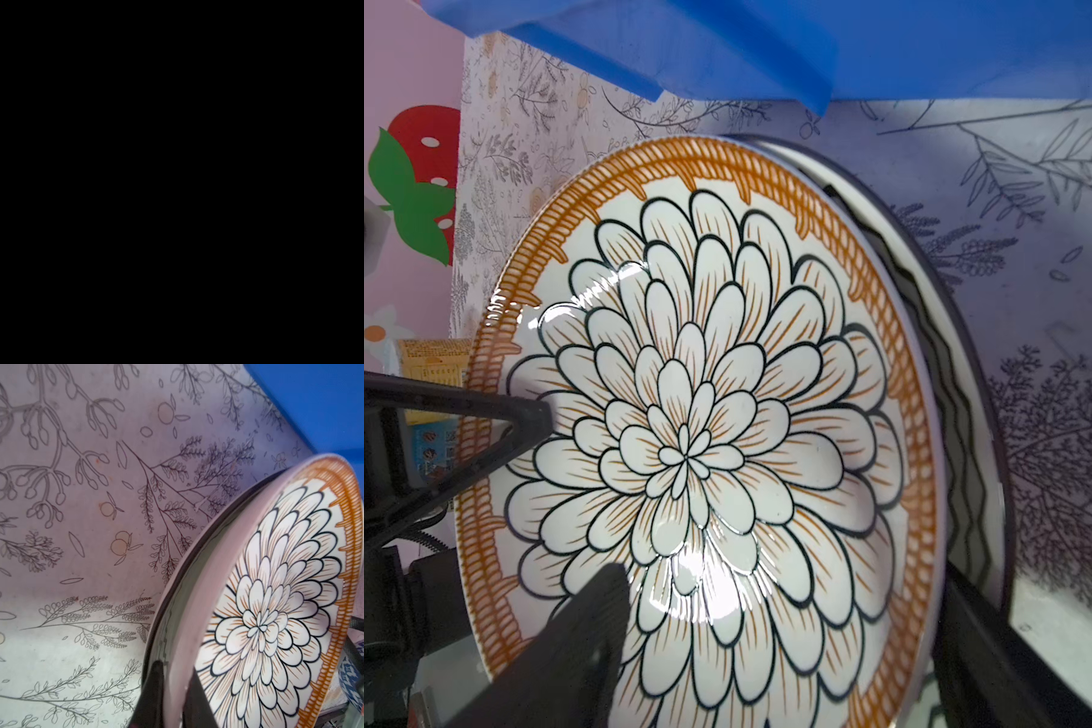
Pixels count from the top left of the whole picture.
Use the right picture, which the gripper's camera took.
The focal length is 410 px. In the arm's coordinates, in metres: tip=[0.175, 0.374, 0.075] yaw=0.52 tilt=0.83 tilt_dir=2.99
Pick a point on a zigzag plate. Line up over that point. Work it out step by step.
Zigzag plate: at (963, 403)
Where the gripper would land: (848, 538)
Offset right in the picture ~ 0.036 m
Offset up in the picture ~ 0.041 m
Picture right, in the arm's axes = (cos(yaw), sin(yaw)) = (cos(0.52), sin(0.52)) = (0.868, 0.497)
Picture up, in the arm's axes = (-sin(yaw), cos(yaw)) = (-0.497, 0.868)
Move = offset right * picture right + offset up * picture up = 0.036 * (0.868, 0.497) + 0.041 * (-0.497, 0.868) = (0.011, 0.053) m
Target = tip + move = (0.175, 0.374) + (0.011, 0.053) = (0.186, 0.427) m
Length of the move = sqrt(0.011**2 + 0.053**2) = 0.054 m
Lined up before the move (within 0.02 m)? 0.054 >= 0.02, so no
